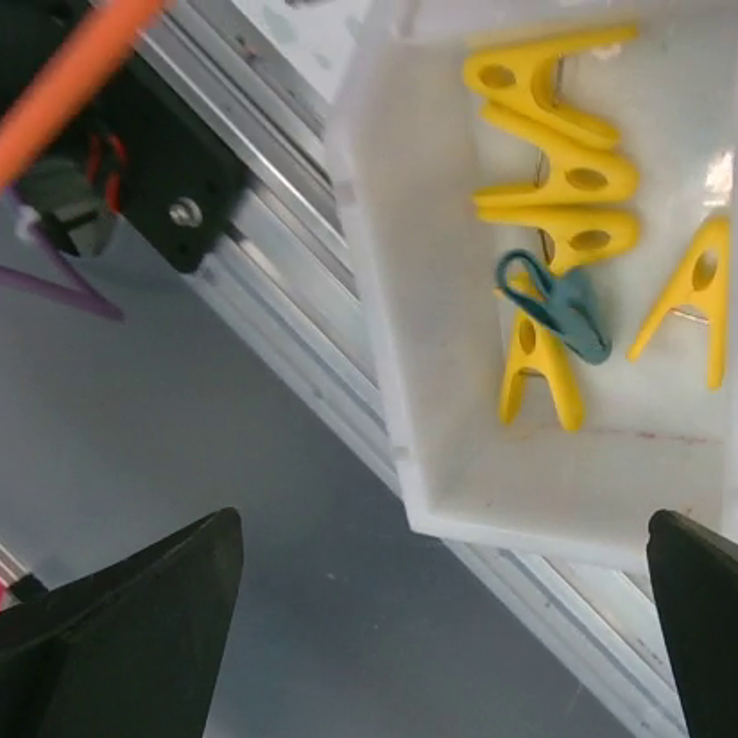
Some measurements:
(1) Starting above the orange bar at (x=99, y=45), does the gripper need to move left in the image to reach the yellow clip at (x=699, y=282)?
Solution: no
(2) First claim: the orange bar is nearer the camera than the teal clip at (x=568, y=308). Second claim: the teal clip at (x=568, y=308) is nearer the camera than the orange bar. Which is false, the first claim or the second claim?
Solution: the second claim
(3) Imagine walking toward the camera from a point far beyond both objects along its line of sight. Which would you reach first, the orange bar or the teal clip at (x=568, y=308)?
Solution: the teal clip
(4) To list the yellow clip at (x=699, y=282) ahead of the orange bar when naming things across the image from one edge to the other, which edge, right or left, do you begin at?
Solution: right
(5) Which half of the photo, left or right, would you crop off to get rid of the teal clip at (x=568, y=308)?
Solution: right
